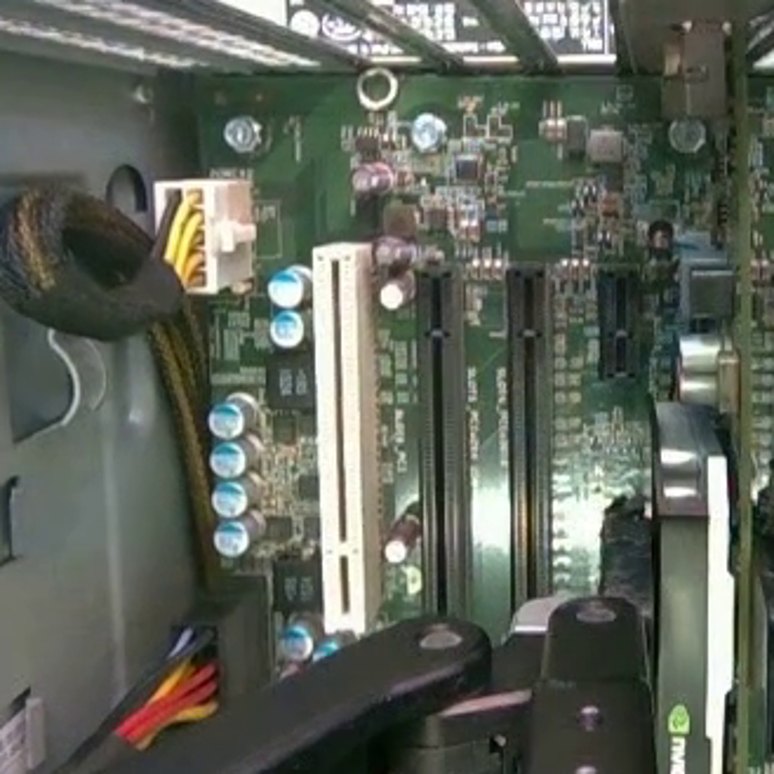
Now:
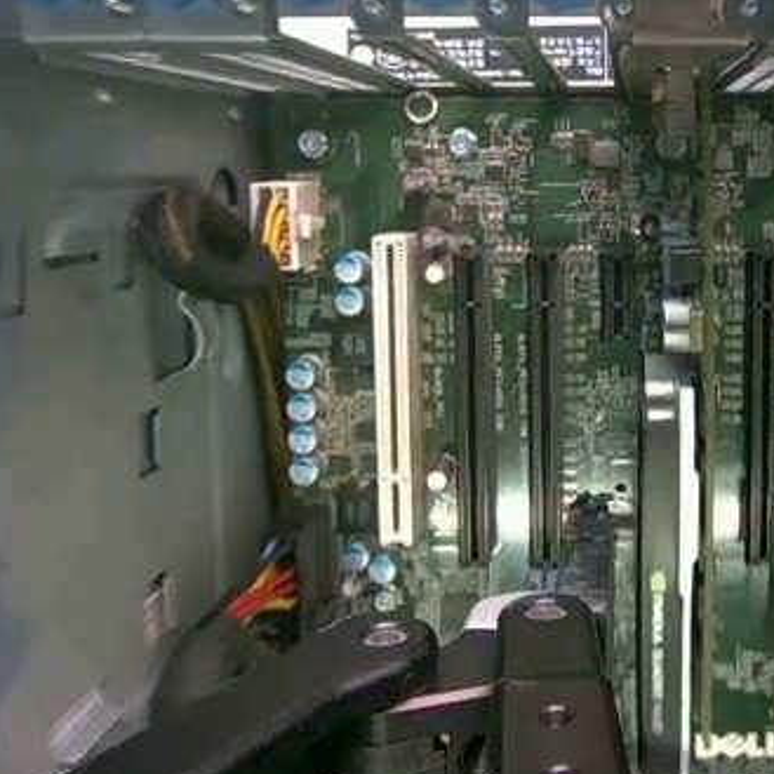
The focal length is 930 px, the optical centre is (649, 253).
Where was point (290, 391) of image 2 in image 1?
[214, 440]
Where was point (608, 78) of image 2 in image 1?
[608, 52]
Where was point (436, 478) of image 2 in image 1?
[395, 548]
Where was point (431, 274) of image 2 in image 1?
[388, 295]
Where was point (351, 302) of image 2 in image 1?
[289, 330]
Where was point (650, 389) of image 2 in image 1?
[662, 457]
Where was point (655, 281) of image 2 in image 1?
[666, 304]
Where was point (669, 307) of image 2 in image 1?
[688, 344]
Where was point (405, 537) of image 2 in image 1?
[356, 622]
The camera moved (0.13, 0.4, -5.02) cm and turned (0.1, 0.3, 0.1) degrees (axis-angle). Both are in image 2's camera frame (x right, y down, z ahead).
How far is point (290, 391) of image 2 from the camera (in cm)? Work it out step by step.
In image 1: (214, 440)
Lens distortion: small
Corrected for the turn = (214, 440) rotated by (-0.1, -0.3, -0.1) degrees = (208, 443)
Shift in x = 208 - 290 = -82 px
Pixels from centre = 208 - 649 = -441 px
Depth = (focal length × move right - pixels from centre × move ahead) / shift = (930 × 0.13 - (-441) × (-5.02)) / (-82) = (120.9 - 2213.82) / (-82) = -2092.92 / (-82) = 25.5 cm
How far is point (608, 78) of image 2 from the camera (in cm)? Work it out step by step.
In image 1: (608, 52)
Lens distortion: small
Corrected for the turn = (608, 52) rotated by (-0.1, -0.3, -0.1) degrees = (603, 54)
Shift in y = 54 - 78 = -24 px
Pixels from centre = 54 - 253 = -199 px
Depth = (focal length × move down - pixels from centre × move ahead) / shift = (930 × 0.4 - (-199) × (-5.02)) / (-24) = (372 - 998.98) / (-24) = -626.98 / (-24) = 26.1 cm
